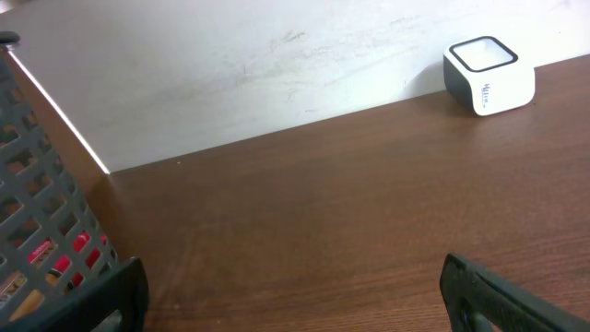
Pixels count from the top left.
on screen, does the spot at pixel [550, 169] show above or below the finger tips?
above
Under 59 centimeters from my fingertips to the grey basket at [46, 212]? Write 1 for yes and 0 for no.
1
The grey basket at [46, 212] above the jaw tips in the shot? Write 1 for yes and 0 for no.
1
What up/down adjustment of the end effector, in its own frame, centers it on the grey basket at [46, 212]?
7.9 centimeters down
